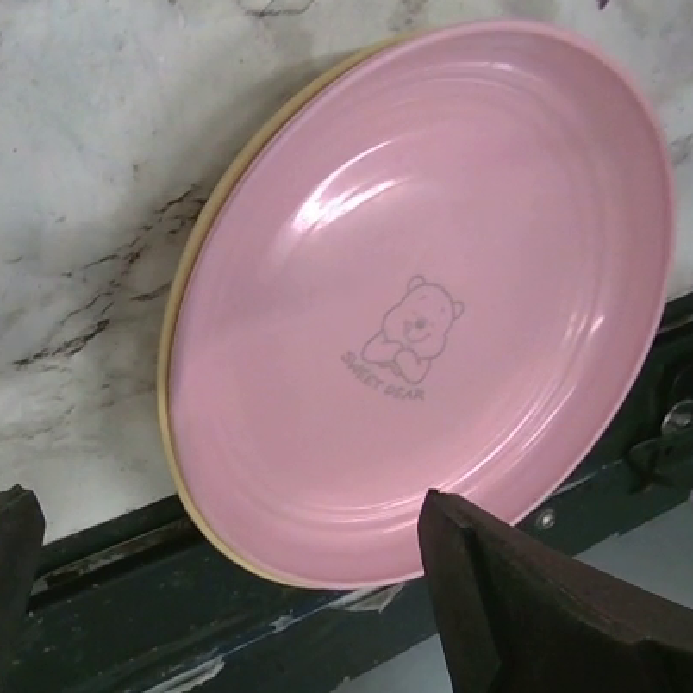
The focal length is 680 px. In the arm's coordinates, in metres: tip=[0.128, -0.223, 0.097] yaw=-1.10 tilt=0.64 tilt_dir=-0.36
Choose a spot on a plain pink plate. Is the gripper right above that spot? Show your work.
Plain pink plate: pixel (423, 297)
Spot straight below the gripper: (111, 377)
Gap right in the image: about 0.112 m
Gap up in the image: about 0.015 m
Image right, in the arm's axes = (cos(yaw), sin(yaw)) = (cos(-1.10), sin(-1.10)) = (0.454, -0.891)
Image up, in the arm's axes = (-sin(yaw), cos(yaw)) = (0.891, 0.454)
Move = gap right * image right + gap up * image up = 0.112 * (0.454, -0.891) + 0.015 * (0.891, 0.454) = (0.064, -0.093) m
New position = tip + move = (0.128, -0.223) + (0.064, -0.093) = (0.192, -0.316) m
Distance to move = sqrt(0.064^2 + (-0.093)^2) = 0.113 m
Lined up (within 0.02 m)? 0.113 >= 0.02, so no
